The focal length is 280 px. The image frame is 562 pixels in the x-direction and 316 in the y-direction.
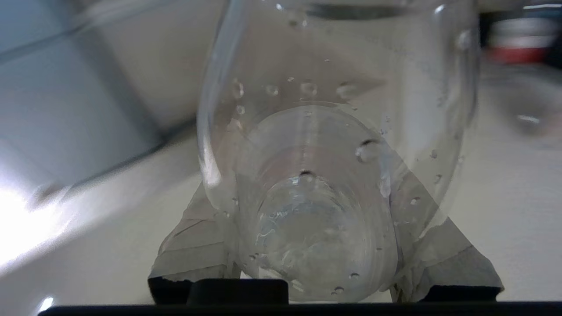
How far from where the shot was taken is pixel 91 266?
1.360 ft

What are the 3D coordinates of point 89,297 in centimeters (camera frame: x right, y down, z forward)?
(-26.8, 19.1, 38.6)

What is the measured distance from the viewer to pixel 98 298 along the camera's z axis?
385 millimetres

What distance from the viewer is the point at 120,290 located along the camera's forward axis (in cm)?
38.7

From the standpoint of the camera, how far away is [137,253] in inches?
16.49

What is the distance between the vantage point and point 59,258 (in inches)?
16.88

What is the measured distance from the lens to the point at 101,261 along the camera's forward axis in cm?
41.8

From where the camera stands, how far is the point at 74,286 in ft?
1.31

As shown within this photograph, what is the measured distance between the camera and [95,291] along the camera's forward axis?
39.1 centimetres

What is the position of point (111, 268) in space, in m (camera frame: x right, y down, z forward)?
(-0.251, 0.160, 0.409)

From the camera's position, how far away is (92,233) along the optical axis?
0.45 meters
